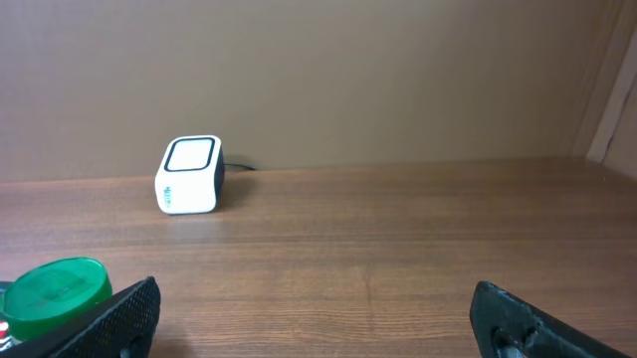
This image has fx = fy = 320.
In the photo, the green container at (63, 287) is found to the left of the gripper.
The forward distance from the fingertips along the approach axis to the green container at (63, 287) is 11.7cm.
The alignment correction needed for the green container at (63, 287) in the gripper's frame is 19.6cm left and 10.9cm down.
